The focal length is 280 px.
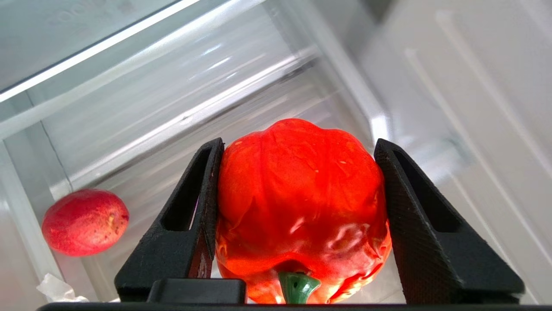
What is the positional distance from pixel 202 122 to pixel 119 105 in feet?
0.397

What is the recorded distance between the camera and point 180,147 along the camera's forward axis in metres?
0.403

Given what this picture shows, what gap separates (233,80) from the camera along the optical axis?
0.421m

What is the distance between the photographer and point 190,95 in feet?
1.363

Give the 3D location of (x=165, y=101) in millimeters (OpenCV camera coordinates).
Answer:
(-163, -81, 411)

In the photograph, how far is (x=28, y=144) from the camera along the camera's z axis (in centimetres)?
38.1

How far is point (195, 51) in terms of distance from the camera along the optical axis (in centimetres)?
42.0

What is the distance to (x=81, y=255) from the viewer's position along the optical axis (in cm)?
32.8

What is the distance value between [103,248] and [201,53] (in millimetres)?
295

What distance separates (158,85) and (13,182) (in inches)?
8.82

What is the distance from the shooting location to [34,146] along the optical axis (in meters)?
0.382

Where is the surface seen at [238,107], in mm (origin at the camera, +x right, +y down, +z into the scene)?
(-56, -73, 416)

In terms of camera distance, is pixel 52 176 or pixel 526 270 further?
pixel 52 176

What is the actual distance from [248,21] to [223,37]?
4.5cm

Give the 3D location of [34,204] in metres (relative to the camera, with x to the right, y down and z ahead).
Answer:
(-0.314, 0.062, 0.361)

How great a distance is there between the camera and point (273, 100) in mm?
416

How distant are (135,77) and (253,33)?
0.186 metres

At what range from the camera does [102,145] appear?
0.398m

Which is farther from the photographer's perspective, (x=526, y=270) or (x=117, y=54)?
(x=117, y=54)

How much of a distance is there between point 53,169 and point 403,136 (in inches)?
17.66

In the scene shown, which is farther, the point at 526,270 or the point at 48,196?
the point at 48,196
